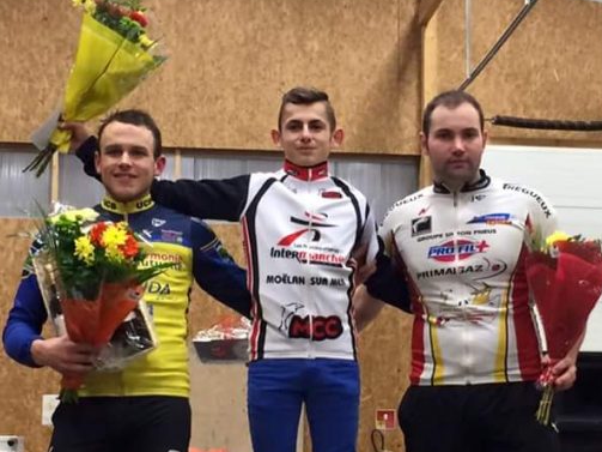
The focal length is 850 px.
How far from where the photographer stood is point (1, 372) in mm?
4847

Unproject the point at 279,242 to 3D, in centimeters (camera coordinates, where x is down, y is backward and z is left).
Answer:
(5, -234, 6)

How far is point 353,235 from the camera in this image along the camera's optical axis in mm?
2403

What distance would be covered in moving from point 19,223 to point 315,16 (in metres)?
2.15

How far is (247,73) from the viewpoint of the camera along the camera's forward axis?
16.9 ft

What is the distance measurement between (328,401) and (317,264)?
1.20 feet

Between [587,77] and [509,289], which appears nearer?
[509,289]

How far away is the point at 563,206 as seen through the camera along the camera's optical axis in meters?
4.61

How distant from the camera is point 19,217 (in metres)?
4.99

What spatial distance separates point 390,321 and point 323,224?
2.79 meters

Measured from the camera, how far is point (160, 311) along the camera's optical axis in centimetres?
207

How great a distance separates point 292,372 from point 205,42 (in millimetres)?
3326

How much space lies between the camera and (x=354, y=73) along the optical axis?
5180mm

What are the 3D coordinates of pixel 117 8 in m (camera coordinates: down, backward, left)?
(-0.55, -2.16, 0.46)

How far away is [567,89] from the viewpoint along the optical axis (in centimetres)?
524

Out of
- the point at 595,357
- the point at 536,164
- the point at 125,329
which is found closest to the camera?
the point at 125,329

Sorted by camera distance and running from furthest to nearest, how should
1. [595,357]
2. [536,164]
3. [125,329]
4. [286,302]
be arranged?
1. [536,164]
2. [595,357]
3. [286,302]
4. [125,329]

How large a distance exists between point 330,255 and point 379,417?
2856mm

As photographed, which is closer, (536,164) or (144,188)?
(144,188)

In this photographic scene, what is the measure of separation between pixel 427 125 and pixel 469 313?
1.67 ft

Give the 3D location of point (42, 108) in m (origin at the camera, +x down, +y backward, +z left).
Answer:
(-0.69, -5.03, 1.52)

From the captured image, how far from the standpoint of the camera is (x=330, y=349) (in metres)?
2.27
